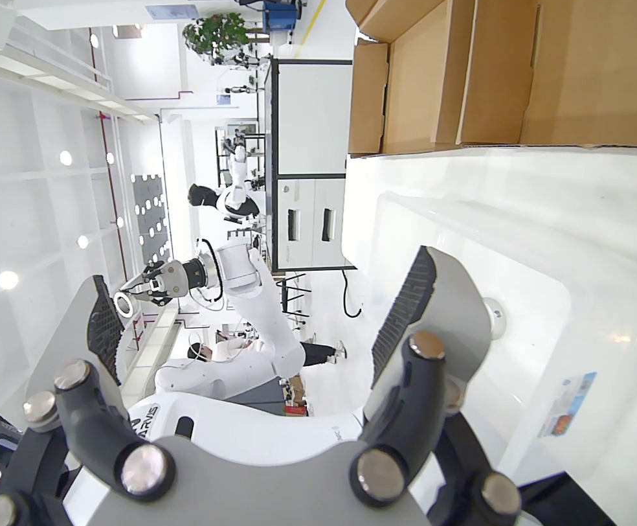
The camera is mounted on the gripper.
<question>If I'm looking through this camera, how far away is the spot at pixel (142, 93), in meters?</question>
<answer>It's roughly 5.459m from the lens.</answer>
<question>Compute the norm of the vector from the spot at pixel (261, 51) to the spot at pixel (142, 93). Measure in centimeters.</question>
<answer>Best guess: 252.1cm.</answer>
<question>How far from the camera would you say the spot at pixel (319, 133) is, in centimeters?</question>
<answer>102.7cm or so.</answer>
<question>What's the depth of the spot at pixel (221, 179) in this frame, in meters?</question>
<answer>5.990m or so.</answer>
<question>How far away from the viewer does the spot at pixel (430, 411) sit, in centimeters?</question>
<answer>Somewhere near 7.2cm.</answer>
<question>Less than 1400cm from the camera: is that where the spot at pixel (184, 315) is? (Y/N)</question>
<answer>Y</answer>
